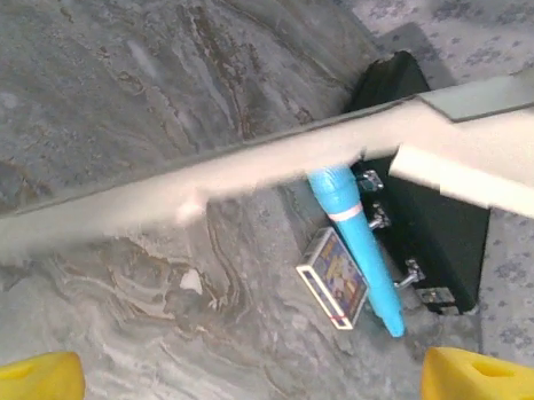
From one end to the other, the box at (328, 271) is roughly 9.3 cm.
